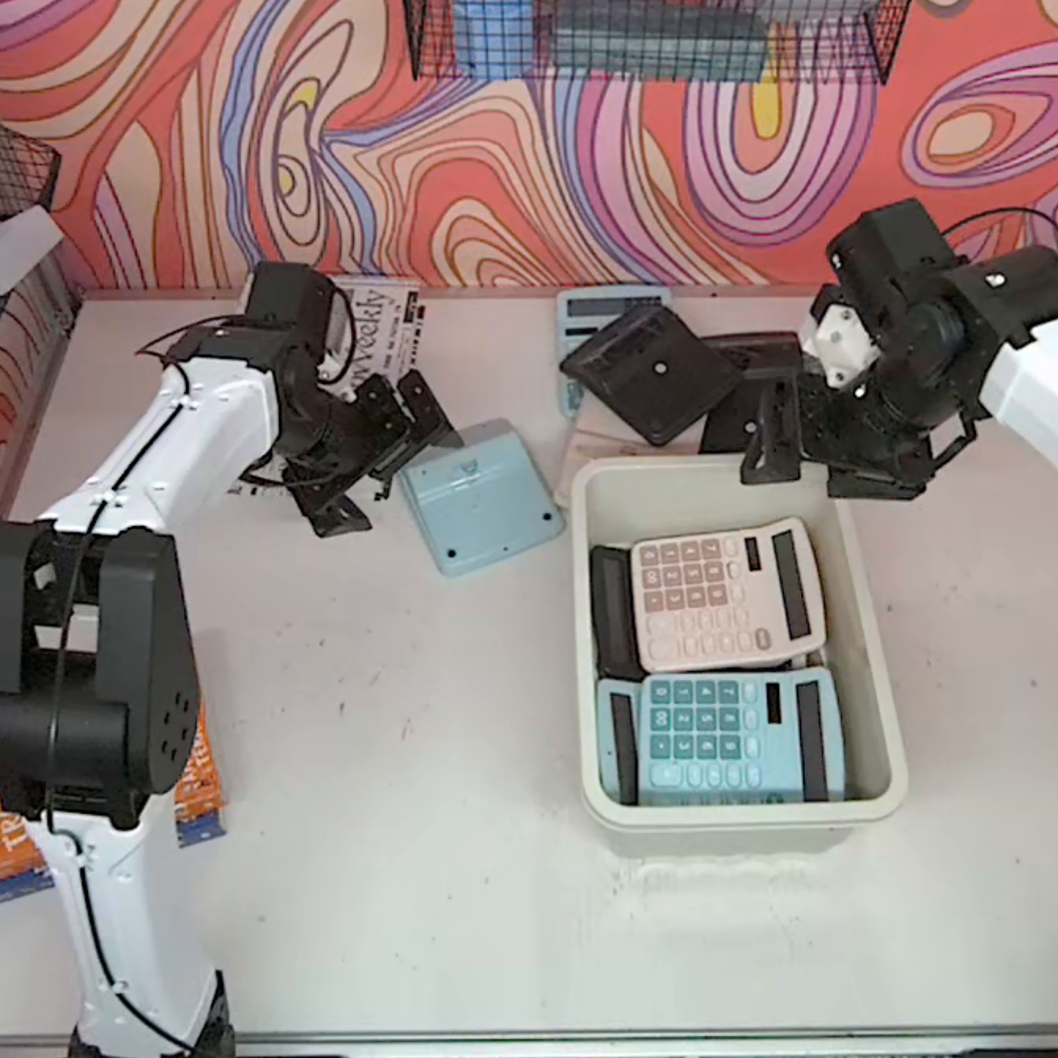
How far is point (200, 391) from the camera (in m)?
0.660
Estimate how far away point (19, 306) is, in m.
1.195
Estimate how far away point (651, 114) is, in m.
1.099
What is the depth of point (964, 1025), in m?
0.798
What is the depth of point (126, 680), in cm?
51.8
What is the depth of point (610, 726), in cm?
86.5
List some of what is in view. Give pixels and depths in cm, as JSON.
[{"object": "black wire back basket", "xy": [479, 10], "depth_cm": 80.9}]
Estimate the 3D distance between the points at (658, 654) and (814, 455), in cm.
24.6
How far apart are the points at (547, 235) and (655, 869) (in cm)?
64.0
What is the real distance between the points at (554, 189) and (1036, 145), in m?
0.476
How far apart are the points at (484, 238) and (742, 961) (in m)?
0.725
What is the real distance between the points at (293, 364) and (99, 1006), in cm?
37.0
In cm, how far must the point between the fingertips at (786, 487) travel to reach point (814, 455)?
11.0
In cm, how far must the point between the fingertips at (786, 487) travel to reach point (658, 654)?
17.1
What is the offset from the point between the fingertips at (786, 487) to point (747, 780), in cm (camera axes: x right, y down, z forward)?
-3.1, 20.9, -1.4
